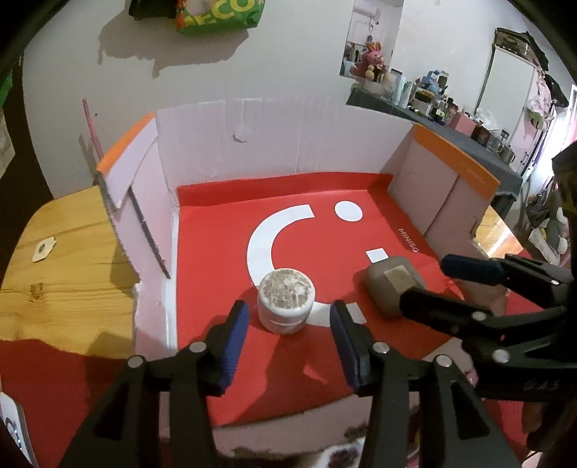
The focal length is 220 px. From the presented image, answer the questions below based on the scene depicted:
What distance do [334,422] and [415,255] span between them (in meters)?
0.178

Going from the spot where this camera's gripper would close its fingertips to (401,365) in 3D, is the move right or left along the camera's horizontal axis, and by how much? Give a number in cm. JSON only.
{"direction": "right", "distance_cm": 3.9}

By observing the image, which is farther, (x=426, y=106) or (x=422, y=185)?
(x=426, y=106)

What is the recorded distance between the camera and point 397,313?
0.148 m

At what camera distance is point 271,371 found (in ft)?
0.404

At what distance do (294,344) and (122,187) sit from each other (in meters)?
0.139

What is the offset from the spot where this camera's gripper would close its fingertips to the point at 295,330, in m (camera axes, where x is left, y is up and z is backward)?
(-0.005, -0.019, -0.010)

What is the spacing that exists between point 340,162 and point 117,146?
212 millimetres

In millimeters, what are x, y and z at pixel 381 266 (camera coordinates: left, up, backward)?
(-76, -14, -169)

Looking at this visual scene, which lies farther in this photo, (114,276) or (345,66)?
(345,66)

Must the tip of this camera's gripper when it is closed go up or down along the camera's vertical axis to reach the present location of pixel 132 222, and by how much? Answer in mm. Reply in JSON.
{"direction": "up", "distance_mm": 50}

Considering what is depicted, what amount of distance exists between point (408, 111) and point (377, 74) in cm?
27.6

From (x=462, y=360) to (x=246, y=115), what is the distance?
0.938 ft

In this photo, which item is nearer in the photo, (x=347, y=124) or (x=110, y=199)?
(x=110, y=199)

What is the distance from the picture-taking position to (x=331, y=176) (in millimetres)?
237

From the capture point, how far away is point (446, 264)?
14.4cm

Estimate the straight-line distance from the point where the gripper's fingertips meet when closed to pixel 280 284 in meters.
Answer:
0.015

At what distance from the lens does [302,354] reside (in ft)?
0.436

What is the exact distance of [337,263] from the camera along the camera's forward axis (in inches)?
7.49

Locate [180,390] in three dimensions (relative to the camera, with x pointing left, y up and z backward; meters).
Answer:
(0.033, -0.043, -0.051)

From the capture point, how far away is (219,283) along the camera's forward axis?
16.3cm

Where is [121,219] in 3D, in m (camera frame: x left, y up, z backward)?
(0.086, 0.015, -0.089)

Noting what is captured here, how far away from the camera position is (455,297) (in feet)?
0.539

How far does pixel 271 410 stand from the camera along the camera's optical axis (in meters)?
0.104

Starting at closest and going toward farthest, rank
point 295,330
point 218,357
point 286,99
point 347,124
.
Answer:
1. point 218,357
2. point 295,330
3. point 286,99
4. point 347,124

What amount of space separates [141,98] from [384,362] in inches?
46.05

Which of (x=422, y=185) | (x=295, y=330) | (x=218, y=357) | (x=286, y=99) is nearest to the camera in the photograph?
(x=218, y=357)
